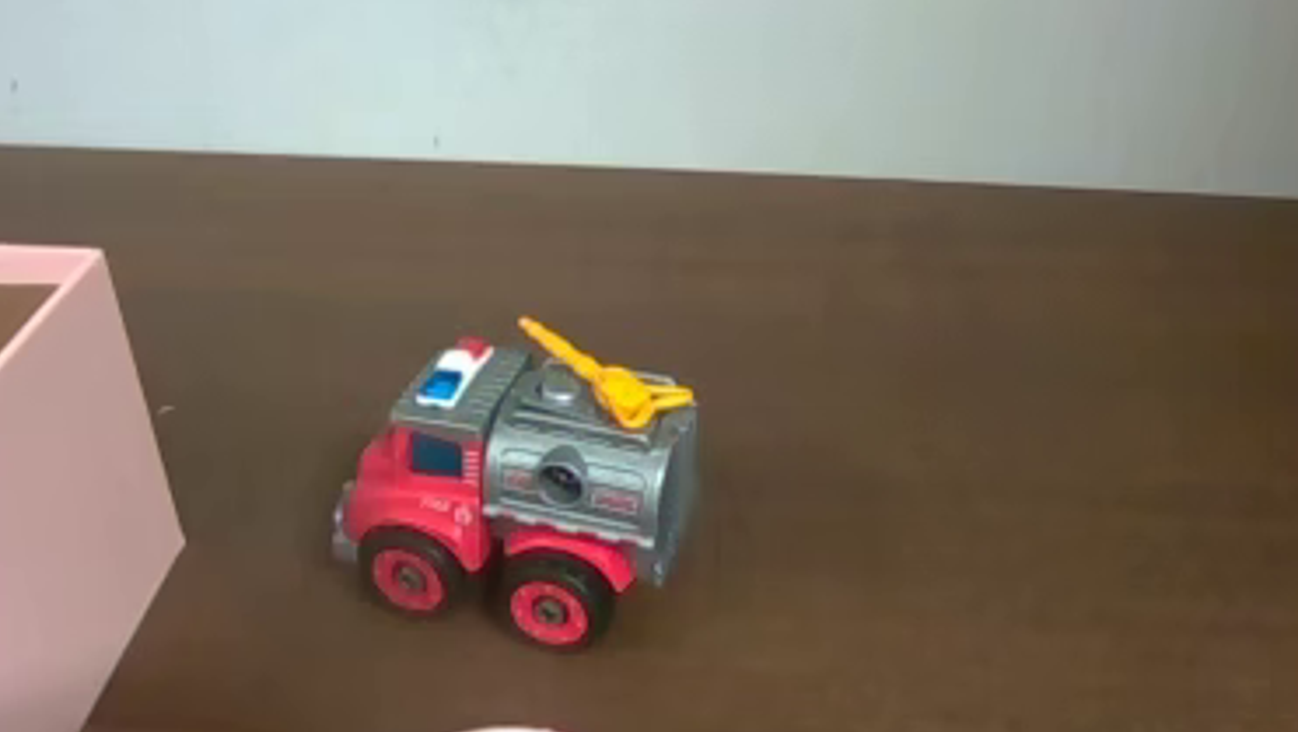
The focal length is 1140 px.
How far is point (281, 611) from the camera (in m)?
0.34
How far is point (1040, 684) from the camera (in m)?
0.33
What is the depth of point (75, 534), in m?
0.29
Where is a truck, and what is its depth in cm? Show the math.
Pixel: (519, 492)
Edge pixels: (383, 431), (673, 553)
Size in the image = √((673 - 383)² + (553 - 431)²) = 315 px
Actual size ≈ 8.7 cm
Depth = focal length · actual size / size in the image = 1140 · 8.7 / 315 = 31.5 cm
